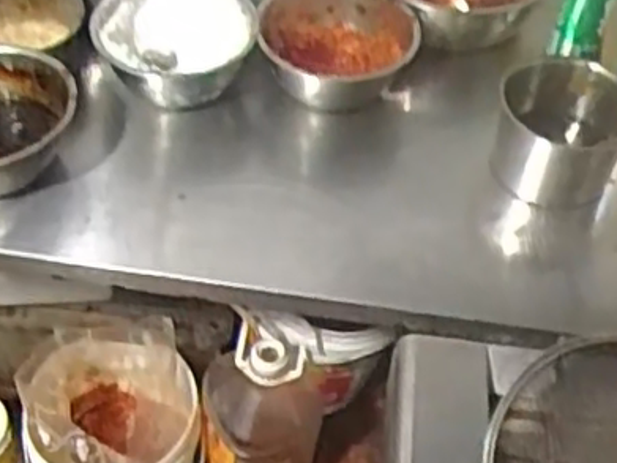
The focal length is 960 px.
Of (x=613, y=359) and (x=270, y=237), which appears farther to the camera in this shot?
(x=270, y=237)

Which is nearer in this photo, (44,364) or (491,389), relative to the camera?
(491,389)

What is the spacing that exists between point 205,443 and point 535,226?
26.82 inches

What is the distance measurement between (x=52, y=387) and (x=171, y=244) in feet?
1.602

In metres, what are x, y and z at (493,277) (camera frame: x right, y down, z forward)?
(0.181, 0.045, 0.947)

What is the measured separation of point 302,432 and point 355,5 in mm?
562

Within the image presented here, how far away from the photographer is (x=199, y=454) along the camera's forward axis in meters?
1.436

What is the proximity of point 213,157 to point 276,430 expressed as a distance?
433mm

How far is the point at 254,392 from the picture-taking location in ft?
4.240

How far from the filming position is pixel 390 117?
1.124m

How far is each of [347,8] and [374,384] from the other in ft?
2.264

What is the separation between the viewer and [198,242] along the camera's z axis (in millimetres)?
954

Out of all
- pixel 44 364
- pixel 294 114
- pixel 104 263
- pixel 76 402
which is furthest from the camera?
pixel 76 402

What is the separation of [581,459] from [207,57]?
0.571 meters

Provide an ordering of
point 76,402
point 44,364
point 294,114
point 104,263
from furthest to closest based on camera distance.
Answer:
point 76,402, point 44,364, point 294,114, point 104,263

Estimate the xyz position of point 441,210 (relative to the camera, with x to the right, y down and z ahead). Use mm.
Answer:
(136, -21, 988)

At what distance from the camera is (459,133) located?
112.7 centimetres

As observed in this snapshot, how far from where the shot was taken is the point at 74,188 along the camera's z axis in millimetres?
971

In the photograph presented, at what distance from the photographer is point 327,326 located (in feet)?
4.525

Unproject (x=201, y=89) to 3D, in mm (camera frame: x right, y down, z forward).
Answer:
(-116, -153, 1035)

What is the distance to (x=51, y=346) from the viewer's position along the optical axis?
1409 millimetres

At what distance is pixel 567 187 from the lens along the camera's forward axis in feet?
3.189

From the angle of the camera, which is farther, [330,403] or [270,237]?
[330,403]
